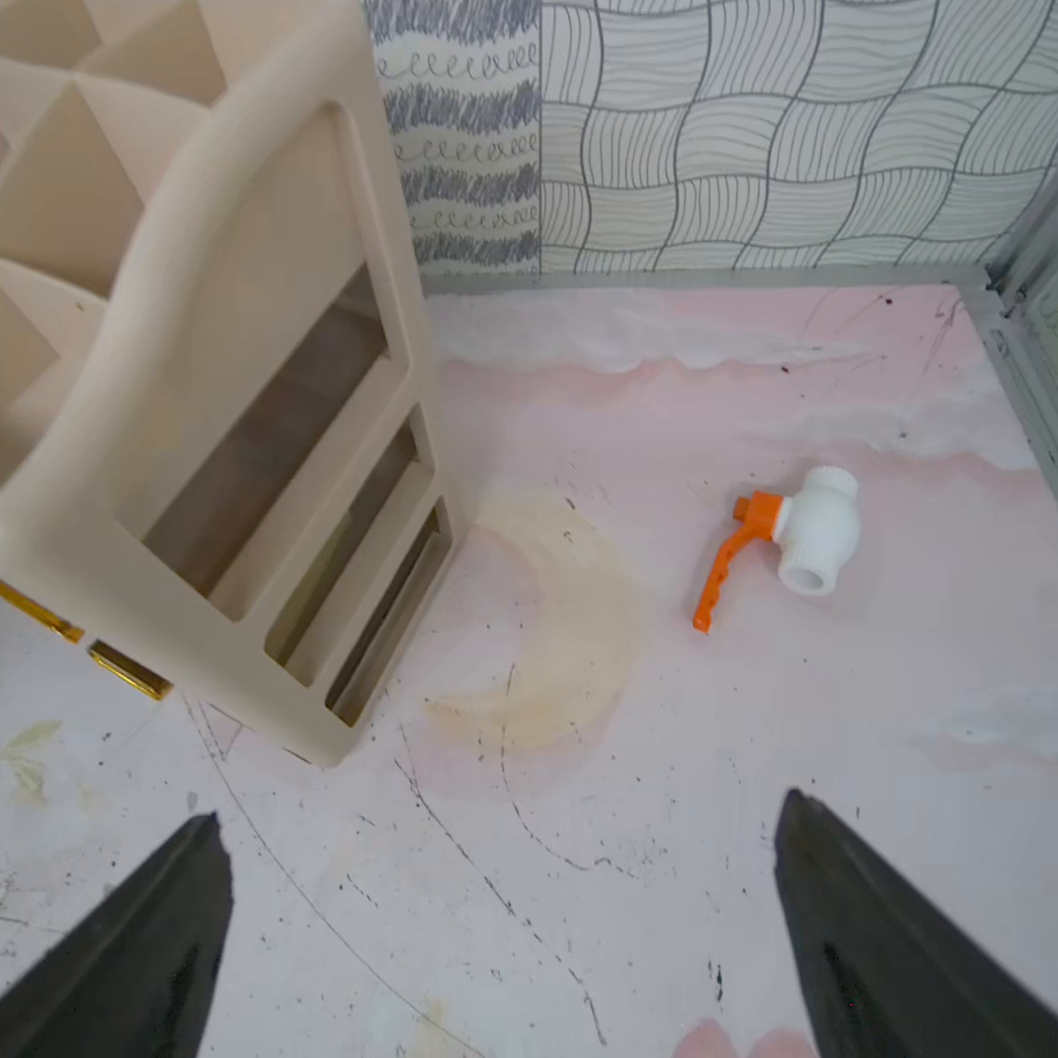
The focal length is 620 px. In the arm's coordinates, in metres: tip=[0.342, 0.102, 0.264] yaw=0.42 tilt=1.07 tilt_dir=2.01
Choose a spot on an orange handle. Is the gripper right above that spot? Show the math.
Orange handle: at (762, 516)
Where the gripper would land: (520, 920)
Error right in the image ~ 0.148 m
Error up in the image ~ 0.191 m
Image right, in the arm's axes = (cos(yaw), sin(yaw)) = (cos(0.42), sin(0.42)) = (0.913, 0.408)
Image up, in the arm's axes = (-sin(yaw), cos(yaw)) = (-0.408, 0.913)
Move = error right * image right + error up * image up = 0.148 * (0.913, 0.408) + 0.191 * (-0.408, 0.913) = (0.057, 0.235) m
New position = tip + move = (0.342, 0.102) + (0.057, 0.235) = (0.399, 0.337) m
Distance to move = sqrt(0.057**2 + 0.235**2) = 0.242 m
Lined up (within 0.02 m)? 0.242 >= 0.02, so no
